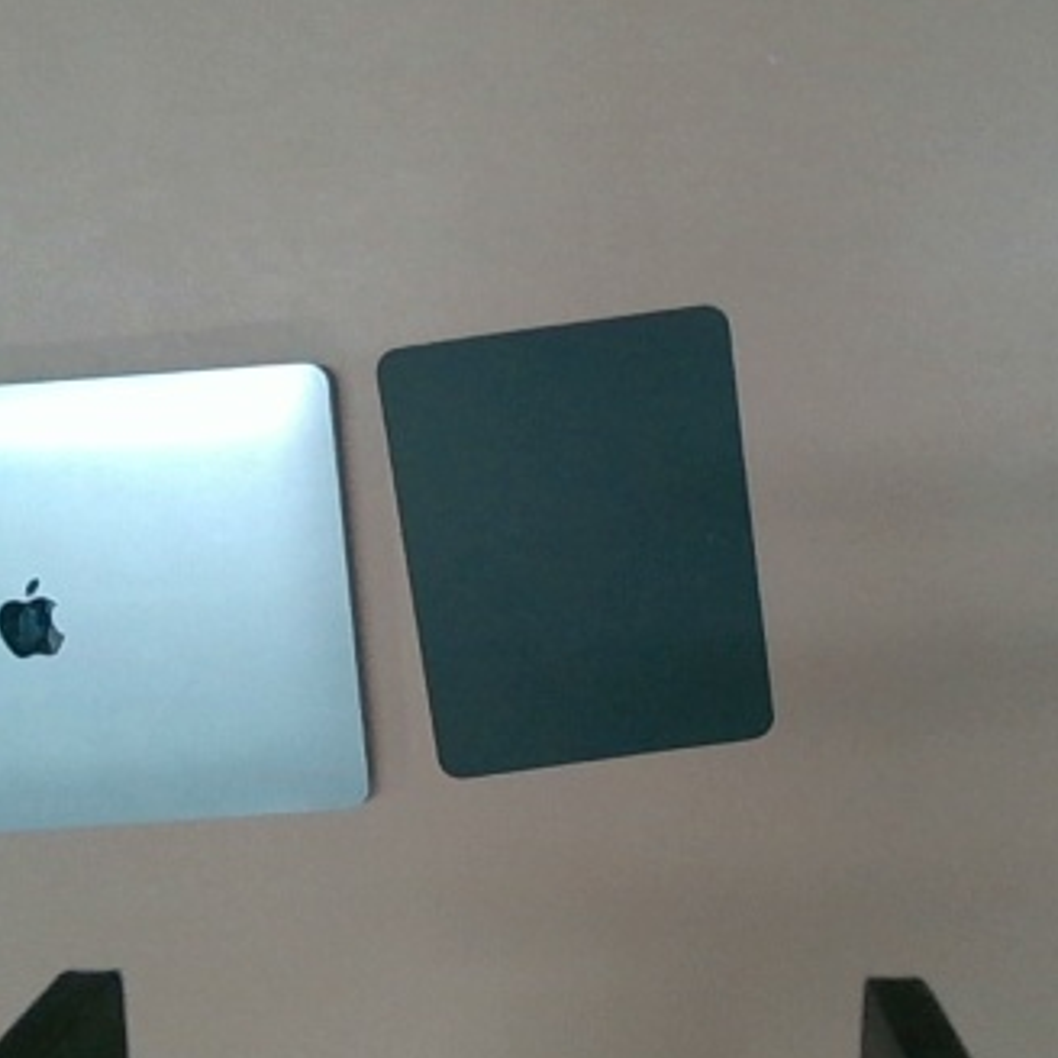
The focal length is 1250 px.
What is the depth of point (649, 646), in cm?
60.1
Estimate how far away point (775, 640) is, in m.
0.603
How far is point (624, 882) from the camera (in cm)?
62.0
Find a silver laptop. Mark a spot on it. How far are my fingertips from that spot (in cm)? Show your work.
Where the fingertips would meet: at (492, 1041), depth ≈ 16.4 cm
Silver laptop: at (27, 604), depth ≈ 58.4 cm
Ahead = object depth - fingertip depth = 58.4 - 16.4 = 42.0 cm
Right of the fingertips ≈ -24.5 cm
Down from the fingertips ≈ -4.5 cm
Total distance = √(ahead² + right² + down²) = √(42.0² + (-24.5)² + (-4.5)²) = 48.8 cm
